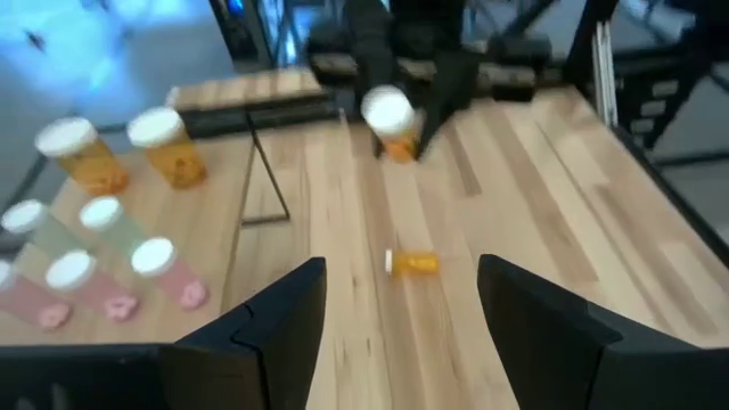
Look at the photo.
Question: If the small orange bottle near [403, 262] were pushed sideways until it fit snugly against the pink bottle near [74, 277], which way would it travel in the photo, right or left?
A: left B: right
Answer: A

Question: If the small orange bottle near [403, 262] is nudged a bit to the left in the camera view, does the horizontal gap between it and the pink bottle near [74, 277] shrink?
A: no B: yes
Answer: B

